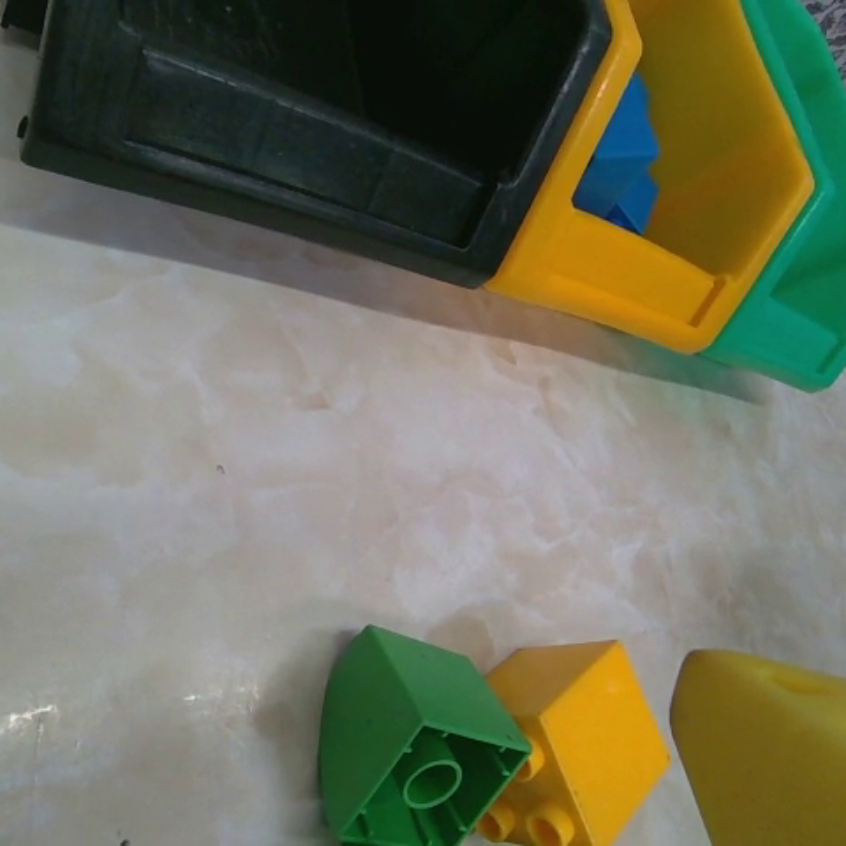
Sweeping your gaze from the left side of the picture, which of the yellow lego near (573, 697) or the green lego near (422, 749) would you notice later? The yellow lego.
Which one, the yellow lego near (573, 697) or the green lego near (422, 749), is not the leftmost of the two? The yellow lego.
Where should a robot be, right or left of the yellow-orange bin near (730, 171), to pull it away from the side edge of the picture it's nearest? Left.
